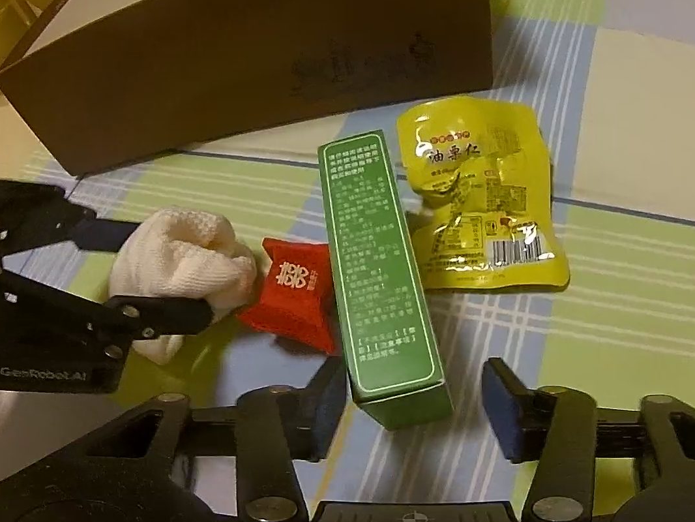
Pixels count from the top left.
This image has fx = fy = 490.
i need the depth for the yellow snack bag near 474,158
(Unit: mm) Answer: From the lens, the yellow snack bag near 474,158 is about 248 mm away.
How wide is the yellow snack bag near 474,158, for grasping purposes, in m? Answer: The real width of the yellow snack bag near 474,158 is roughly 0.068 m.
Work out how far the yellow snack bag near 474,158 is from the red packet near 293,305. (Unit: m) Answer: Taking depth into account, the yellow snack bag near 474,158 and the red packet near 293,305 are 0.117 m apart.
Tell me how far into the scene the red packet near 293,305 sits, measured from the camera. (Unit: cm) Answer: The red packet near 293,305 has a depth from the camera of 20.9 cm.
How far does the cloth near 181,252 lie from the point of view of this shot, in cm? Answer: Measured from the camera, the cloth near 181,252 is 19.9 cm away.
